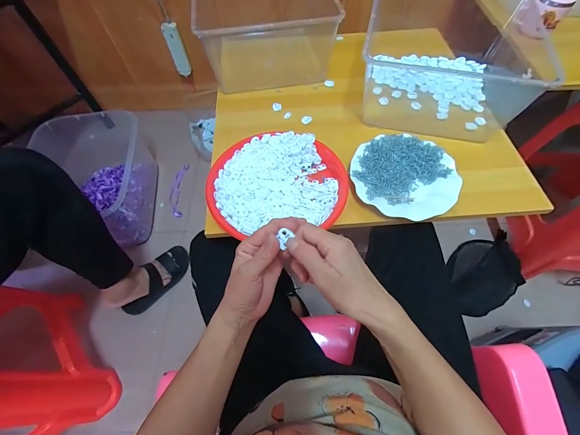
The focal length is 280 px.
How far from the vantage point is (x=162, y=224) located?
39.45 inches

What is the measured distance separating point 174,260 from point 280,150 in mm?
601

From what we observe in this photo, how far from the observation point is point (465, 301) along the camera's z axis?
0.860 meters

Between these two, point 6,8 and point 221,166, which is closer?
point 221,166

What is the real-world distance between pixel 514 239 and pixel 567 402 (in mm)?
489

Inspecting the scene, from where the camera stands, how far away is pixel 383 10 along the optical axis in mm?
939

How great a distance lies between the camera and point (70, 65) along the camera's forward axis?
3.256ft

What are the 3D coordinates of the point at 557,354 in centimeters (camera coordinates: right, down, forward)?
(51.3, 26.3, 53.0)

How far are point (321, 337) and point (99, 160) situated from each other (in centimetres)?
135.2

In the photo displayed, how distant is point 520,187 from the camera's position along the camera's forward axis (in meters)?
0.495

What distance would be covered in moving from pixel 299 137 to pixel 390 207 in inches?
8.12

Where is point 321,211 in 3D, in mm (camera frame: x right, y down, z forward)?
(53, -11, 462)

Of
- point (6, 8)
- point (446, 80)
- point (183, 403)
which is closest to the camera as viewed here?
point (183, 403)

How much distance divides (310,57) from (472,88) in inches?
14.66

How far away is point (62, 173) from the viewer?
51.4 cm

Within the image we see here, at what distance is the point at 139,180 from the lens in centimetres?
100.5

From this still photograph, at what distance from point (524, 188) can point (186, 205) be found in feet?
3.227

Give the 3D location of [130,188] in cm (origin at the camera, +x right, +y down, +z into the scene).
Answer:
(-54.5, -9.8, 94.4)

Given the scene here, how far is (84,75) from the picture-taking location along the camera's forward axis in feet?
3.396

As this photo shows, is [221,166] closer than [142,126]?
Yes

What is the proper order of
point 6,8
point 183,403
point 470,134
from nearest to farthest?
point 183,403, point 470,134, point 6,8

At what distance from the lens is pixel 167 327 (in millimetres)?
903

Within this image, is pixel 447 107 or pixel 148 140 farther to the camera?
pixel 148 140
